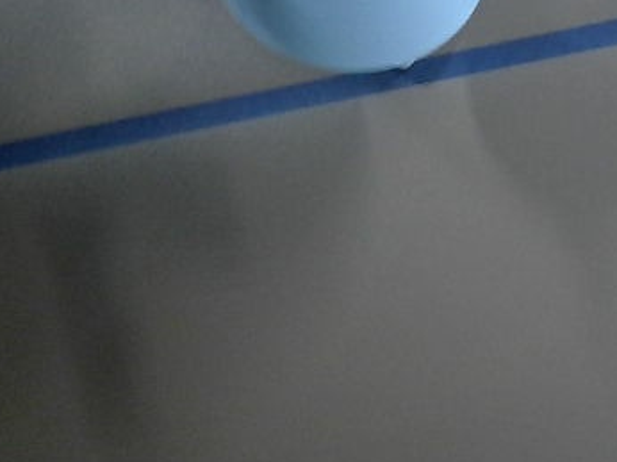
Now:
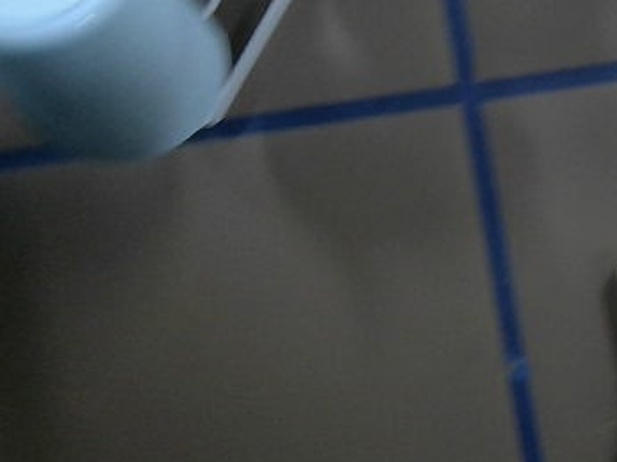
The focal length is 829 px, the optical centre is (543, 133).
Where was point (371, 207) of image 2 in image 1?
[604, 159]
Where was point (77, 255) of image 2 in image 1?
[230, 236]
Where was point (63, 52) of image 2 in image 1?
out of view
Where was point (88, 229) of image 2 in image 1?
[244, 202]
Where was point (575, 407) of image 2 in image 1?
out of view
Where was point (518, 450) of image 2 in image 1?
out of view
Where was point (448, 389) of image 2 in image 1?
out of view
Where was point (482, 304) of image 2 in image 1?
out of view
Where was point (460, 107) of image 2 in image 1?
out of view
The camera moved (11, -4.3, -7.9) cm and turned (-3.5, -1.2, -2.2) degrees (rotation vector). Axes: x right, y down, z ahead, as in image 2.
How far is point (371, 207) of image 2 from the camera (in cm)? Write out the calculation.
Same point in image 1: (604, 159)
Lens distortion: small
With the camera's turn undone = (604, 159) rotated by (3.5, 1.2, 2.2) degrees = (621, 111)
Disparity in x = 621 - 371 = 250 px
Pixels from centre = 621 - 543 = 78 px
Depth = (focal length * move right - pixels from centre * move ahead) / disparity = (829 * 11 - 78 * (-7.9)) / 250 = (9119 - (-616.2)) / 250 = 9735.2 / 250 = 38.9 cm
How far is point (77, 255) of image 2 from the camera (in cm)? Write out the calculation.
Same point in image 1: (230, 236)
Lens distortion: small
With the camera's turn undone = (230, 236) rotated by (3.5, 1.2, 2.2) degrees = (249, 173)
Disparity in x = 249 - 77 = 172 px
Pixels from centre = 249 - 543 = -294 px
Depth = (focal length * move right - pixels from centre * move ahead) / disparity = (829 * 11 - (-294) * (-7.9)) / 172 = (9119 - 2322.6) / 172 = 6796.4 / 172 = 39.5 cm
